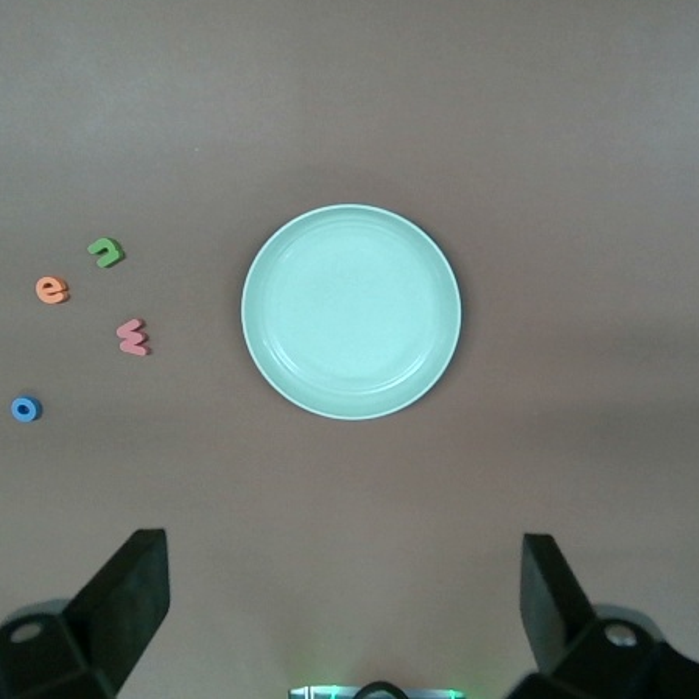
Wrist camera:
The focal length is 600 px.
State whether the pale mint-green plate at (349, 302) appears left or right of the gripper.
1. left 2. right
1
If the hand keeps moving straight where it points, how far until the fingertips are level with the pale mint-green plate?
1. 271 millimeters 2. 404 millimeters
2
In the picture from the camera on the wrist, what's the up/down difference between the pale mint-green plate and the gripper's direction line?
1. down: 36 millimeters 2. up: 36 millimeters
2
